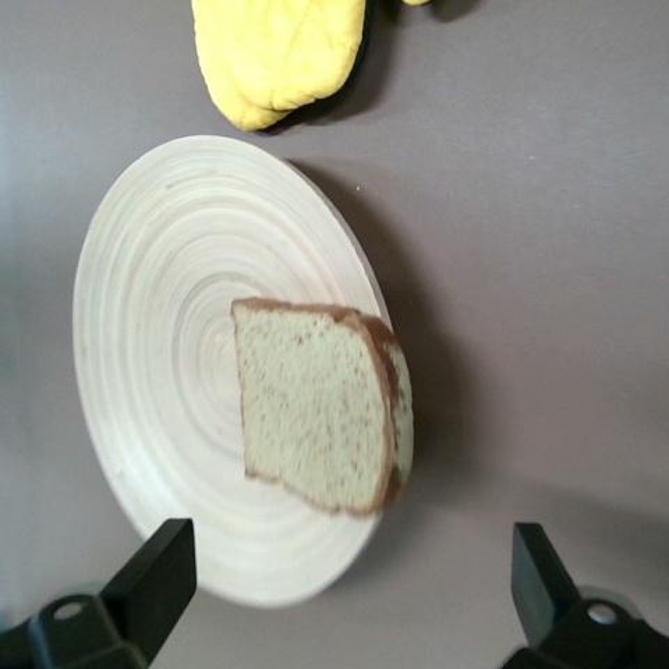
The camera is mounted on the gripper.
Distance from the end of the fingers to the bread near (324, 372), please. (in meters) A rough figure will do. about 0.13 m
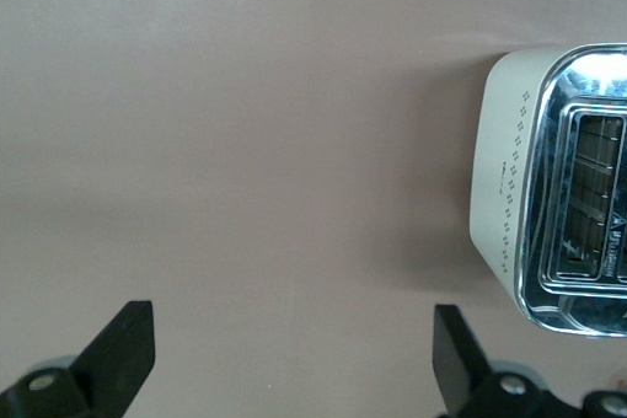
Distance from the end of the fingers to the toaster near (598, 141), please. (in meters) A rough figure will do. about 0.35 m
